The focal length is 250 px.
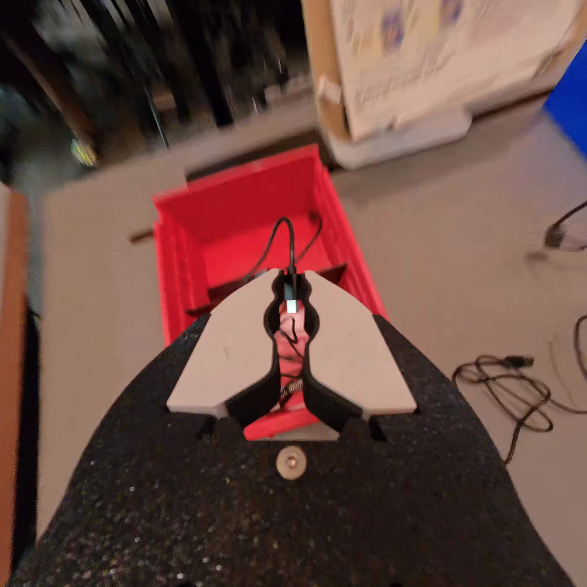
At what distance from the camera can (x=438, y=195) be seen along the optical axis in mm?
377

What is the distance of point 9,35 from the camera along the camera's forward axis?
1.137m

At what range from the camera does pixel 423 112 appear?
0.952ft

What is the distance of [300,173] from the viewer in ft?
1.041

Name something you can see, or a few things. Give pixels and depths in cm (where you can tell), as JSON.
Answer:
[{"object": "loose black cable", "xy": [508, 387]}, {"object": "usb-c cable", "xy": [291, 287]}, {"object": "red bin", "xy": [241, 203], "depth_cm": 33.8}]

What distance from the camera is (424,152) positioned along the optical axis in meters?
0.404

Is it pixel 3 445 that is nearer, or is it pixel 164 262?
pixel 164 262

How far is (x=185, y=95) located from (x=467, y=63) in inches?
71.98

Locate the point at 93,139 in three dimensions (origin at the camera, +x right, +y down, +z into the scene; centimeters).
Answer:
(-119.0, -91.7, 146.6)

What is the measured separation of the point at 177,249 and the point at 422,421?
326 millimetres

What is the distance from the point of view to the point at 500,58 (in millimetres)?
283

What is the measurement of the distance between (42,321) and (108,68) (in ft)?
6.971

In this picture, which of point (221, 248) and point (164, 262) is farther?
point (221, 248)

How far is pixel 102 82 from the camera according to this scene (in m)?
1.677

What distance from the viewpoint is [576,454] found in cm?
26.2

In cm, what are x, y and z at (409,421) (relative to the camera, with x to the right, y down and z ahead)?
(2.8, 3.1, 6.0)

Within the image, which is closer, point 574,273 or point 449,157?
point 574,273

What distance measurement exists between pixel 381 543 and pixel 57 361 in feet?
1.595
